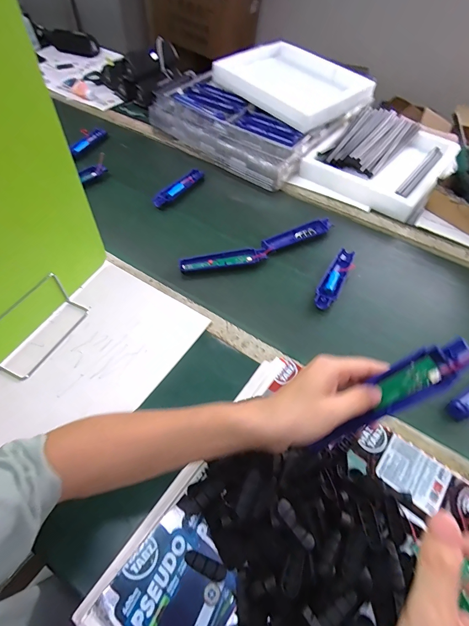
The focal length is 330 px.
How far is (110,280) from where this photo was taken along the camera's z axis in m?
0.612

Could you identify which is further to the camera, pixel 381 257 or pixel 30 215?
pixel 381 257

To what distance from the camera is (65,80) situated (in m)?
1.122

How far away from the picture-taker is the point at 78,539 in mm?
387

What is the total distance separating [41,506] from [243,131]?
0.875 m

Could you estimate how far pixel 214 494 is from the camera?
385mm

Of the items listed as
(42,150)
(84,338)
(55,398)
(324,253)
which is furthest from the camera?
(324,253)

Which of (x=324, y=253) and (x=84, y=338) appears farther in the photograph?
(x=324, y=253)

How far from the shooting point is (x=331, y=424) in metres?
0.296

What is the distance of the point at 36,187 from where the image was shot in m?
0.464

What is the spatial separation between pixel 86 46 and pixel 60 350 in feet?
4.524

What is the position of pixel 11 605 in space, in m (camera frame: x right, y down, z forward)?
(-0.208, 0.272, 0.308)

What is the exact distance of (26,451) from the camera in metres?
0.300

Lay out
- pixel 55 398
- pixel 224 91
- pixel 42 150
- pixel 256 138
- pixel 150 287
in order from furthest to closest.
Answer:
1. pixel 224 91
2. pixel 256 138
3. pixel 150 287
4. pixel 55 398
5. pixel 42 150

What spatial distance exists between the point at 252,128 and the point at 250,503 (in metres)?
0.855

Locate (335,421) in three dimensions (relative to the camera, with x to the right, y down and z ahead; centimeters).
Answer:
(9.0, 9.7, 29.6)

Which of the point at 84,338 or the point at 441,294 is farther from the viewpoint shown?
the point at 441,294

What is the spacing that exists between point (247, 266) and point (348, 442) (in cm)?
36.1

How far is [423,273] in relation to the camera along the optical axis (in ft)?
2.234

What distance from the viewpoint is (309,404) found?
0.967 ft

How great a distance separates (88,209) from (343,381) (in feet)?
1.627

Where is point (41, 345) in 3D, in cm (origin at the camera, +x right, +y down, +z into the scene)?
(-31.1, 5.1, 53.1)

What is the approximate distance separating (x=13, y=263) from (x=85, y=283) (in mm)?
126
